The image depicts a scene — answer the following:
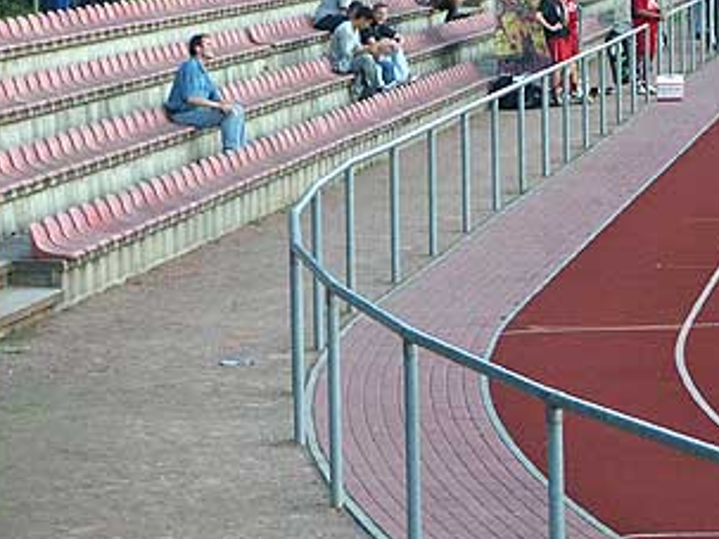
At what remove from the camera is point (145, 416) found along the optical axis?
1643 centimetres

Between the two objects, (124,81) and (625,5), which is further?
(625,5)

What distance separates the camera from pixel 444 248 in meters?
23.9

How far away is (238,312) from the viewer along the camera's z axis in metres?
20.7

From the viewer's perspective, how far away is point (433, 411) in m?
15.9

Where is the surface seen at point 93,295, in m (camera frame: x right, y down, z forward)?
(-1.93, 0.19, 21.31)

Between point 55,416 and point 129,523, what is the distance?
3.00 metres

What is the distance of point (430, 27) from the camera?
40623mm

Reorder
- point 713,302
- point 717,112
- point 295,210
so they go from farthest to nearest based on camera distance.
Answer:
1. point 717,112
2. point 713,302
3. point 295,210

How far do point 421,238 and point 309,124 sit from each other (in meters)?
5.92

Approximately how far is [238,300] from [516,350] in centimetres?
302

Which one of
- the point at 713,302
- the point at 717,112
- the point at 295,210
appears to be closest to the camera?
the point at 295,210

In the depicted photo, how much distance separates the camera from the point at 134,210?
23.3 m

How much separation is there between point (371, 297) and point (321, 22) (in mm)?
14835

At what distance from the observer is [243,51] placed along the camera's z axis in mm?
32322

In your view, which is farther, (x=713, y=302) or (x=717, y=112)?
(x=717, y=112)

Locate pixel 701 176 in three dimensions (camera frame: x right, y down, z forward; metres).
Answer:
(3.42, -0.93, 29.54)

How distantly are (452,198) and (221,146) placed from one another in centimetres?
299

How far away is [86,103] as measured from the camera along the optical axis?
2640 cm

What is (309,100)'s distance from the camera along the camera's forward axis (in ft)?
104

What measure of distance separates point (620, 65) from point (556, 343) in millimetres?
16508

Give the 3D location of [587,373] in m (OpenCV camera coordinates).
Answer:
(1.39, 0.64, 18.06)

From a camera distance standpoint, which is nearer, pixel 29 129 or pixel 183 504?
pixel 183 504
